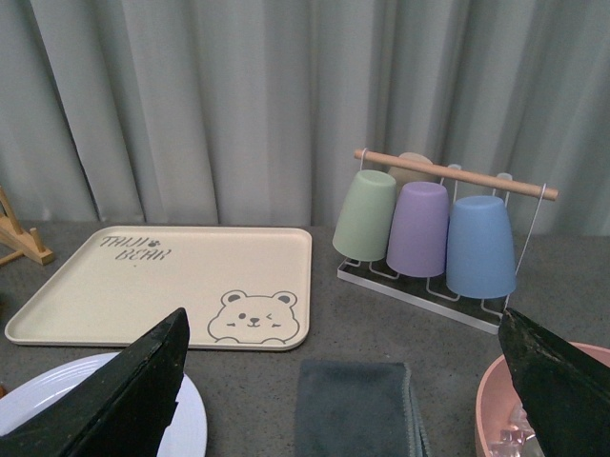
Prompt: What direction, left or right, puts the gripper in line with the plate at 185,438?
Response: Left

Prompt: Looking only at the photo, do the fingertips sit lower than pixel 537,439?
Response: No

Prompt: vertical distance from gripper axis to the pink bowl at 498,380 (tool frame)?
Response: 203 millimeters down

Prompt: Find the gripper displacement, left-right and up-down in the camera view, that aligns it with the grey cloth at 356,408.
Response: 43 millimeters right, 273 millimeters down

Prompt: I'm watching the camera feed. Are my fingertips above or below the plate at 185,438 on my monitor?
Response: Above

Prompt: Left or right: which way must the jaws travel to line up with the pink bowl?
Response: Right

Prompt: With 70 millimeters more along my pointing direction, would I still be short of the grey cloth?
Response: Yes

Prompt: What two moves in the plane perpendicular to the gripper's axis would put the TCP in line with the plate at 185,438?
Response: 117 millimeters left, 262 millimeters down

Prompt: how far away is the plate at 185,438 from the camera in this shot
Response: 340 millimeters

